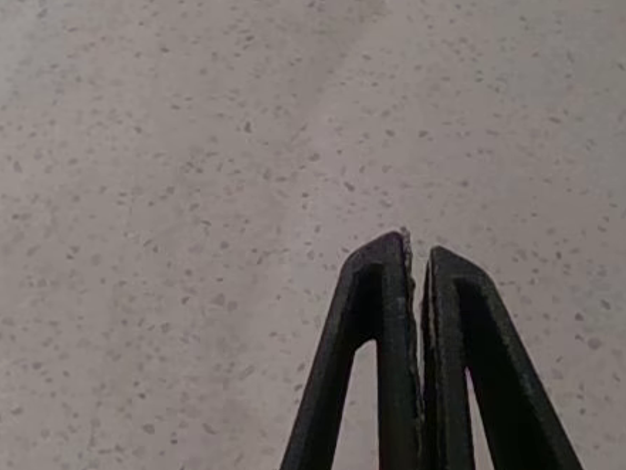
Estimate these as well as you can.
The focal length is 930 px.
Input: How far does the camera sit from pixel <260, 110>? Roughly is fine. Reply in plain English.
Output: Along the camera's viewing axis, pixel <260, 110> is 0.32 metres out.
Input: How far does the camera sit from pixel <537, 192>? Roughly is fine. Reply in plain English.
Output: Along the camera's viewing axis, pixel <537, 192> is 0.30 metres out.
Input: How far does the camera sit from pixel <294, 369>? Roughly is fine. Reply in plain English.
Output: Along the camera's viewing axis, pixel <294, 369> is 0.27 metres out.
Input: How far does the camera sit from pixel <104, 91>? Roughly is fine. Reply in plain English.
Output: Along the camera's viewing axis, pixel <104, 91> is 0.32 metres out.
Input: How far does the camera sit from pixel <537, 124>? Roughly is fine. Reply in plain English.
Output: Along the camera's viewing axis, pixel <537, 124> is 0.32 metres out.
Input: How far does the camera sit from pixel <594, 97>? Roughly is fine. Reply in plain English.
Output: Along the camera's viewing axis, pixel <594, 97> is 0.33 metres out.
